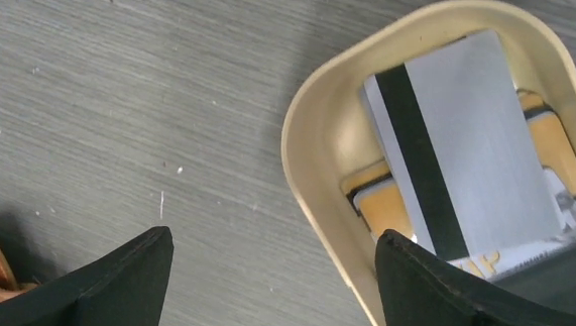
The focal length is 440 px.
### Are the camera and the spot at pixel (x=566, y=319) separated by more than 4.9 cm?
yes

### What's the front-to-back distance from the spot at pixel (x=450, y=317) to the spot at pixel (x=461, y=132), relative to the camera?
approx. 9.1 cm

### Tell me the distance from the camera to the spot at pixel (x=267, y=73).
approx. 20.2 cm

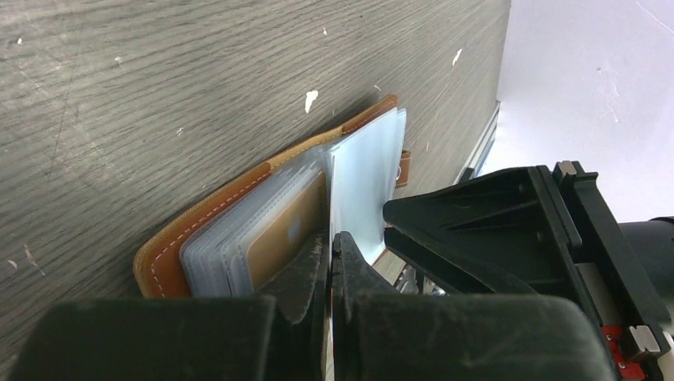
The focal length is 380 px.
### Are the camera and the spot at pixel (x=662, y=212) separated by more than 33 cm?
yes

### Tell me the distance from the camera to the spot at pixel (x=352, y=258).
approx. 10.4 cm

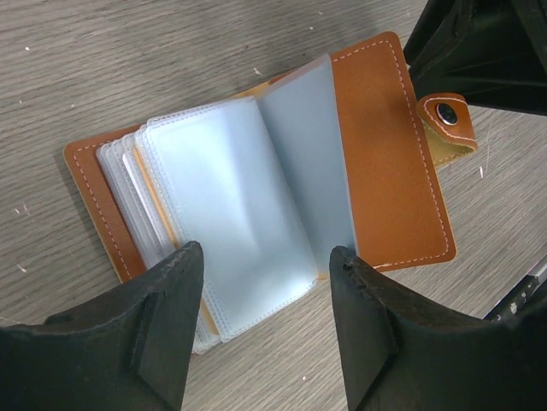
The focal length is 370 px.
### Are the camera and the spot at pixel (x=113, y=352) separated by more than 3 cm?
yes

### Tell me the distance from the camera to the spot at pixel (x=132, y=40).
approx. 15.9 cm

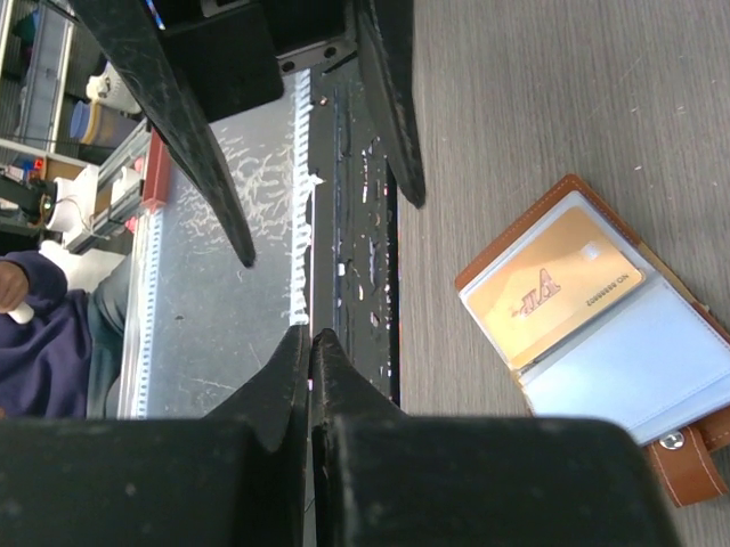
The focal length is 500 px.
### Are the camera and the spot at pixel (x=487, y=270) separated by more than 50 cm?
no

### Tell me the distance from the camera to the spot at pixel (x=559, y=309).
approx. 28.4 cm

